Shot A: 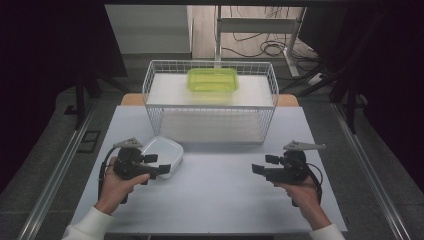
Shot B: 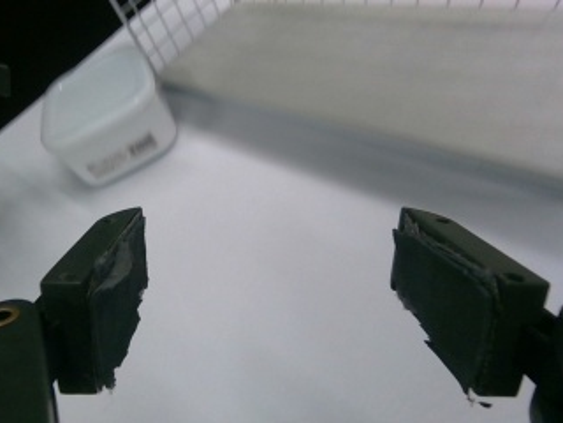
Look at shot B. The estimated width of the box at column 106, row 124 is 10.6 cm.
